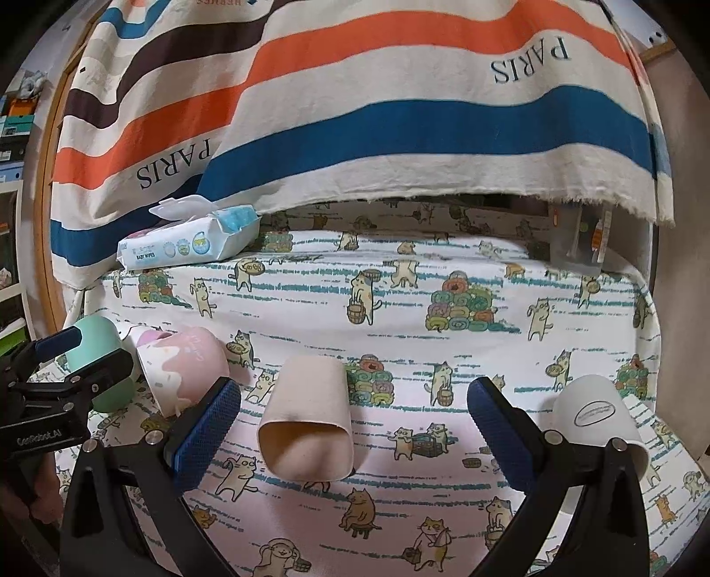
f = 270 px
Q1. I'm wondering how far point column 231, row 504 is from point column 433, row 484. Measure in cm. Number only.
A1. 15.9

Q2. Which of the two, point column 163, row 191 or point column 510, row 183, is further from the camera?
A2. point column 163, row 191

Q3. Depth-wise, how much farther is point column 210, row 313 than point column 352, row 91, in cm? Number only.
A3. 5.8

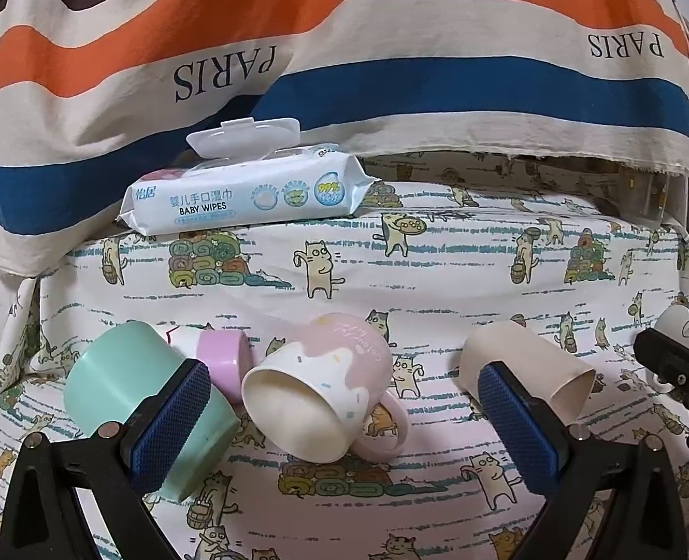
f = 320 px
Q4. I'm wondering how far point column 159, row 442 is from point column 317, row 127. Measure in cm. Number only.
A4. 31.1

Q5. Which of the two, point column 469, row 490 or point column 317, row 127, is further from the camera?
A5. point column 317, row 127

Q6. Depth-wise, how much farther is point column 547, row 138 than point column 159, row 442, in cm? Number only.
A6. 20.5

